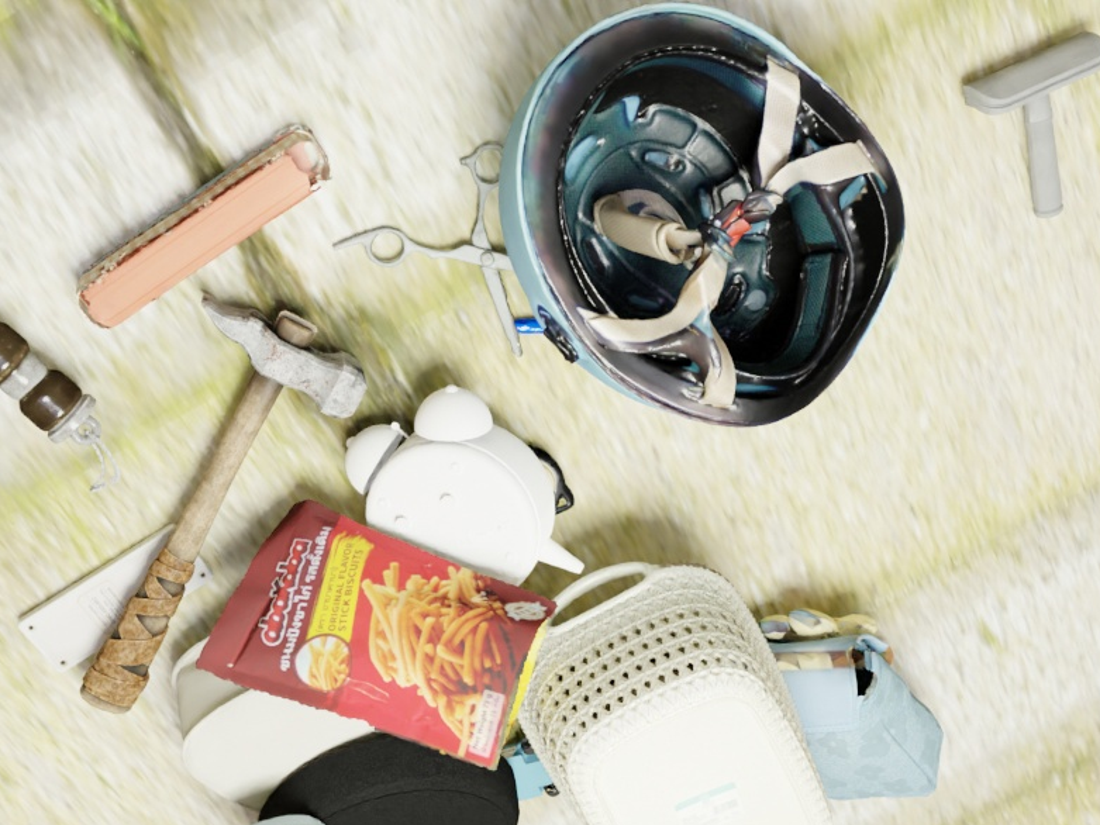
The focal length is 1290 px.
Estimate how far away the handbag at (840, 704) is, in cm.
102.0
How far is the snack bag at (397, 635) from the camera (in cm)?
85.5
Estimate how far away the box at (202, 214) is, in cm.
82.2
